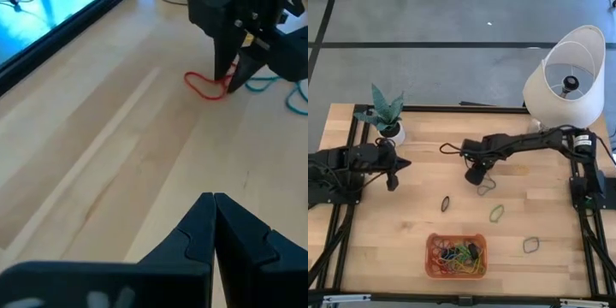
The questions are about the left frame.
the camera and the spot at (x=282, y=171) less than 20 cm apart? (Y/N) N
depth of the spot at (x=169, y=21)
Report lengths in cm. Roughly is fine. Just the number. 48
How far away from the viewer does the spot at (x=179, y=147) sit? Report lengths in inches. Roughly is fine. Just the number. 12
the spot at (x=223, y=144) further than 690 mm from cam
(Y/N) N
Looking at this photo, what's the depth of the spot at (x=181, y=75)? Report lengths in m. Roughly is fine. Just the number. 0.38
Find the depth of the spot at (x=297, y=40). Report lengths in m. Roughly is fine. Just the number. 0.27
